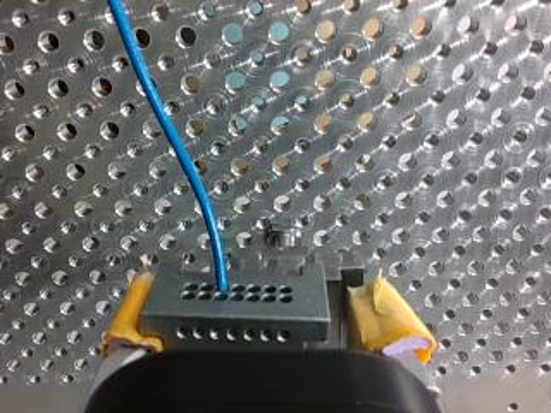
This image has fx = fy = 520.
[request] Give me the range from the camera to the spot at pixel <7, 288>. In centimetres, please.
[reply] 27.9
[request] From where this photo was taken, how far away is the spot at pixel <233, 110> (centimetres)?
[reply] 24.0
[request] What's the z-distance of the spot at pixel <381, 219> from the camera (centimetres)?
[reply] 26.7
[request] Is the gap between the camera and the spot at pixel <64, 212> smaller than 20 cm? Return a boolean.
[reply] False
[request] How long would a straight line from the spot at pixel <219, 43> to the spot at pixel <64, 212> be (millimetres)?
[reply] 116
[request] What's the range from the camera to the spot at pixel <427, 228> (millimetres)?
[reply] 267
